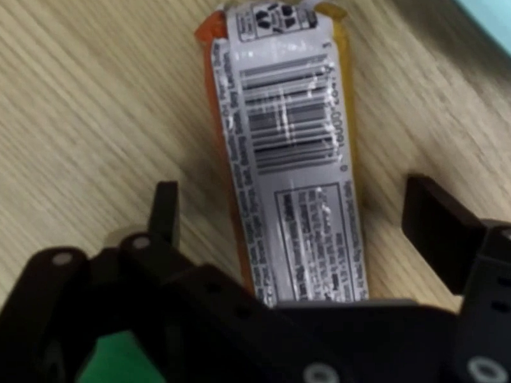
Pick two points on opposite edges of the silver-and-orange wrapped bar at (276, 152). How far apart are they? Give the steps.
Actual size ≈ 3.8 cm
Edge pixels: (224, 157), (354, 146)
Size in the image = √((354 - 224)² + (157 - 146)²) = 130 px
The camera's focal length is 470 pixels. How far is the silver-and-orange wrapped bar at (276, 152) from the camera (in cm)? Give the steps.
Distance from the camera = focal length · actual size / size in the image = 470 · 3.8 / 130 = 13.7 cm
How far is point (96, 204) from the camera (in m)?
0.178
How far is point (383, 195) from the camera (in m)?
0.164
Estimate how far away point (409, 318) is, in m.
0.089
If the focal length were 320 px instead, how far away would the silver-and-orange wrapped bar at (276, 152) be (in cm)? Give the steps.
Distance from the camera = focal length · actual size / size in the image = 320 · 3.8 / 130 = 9.4 cm
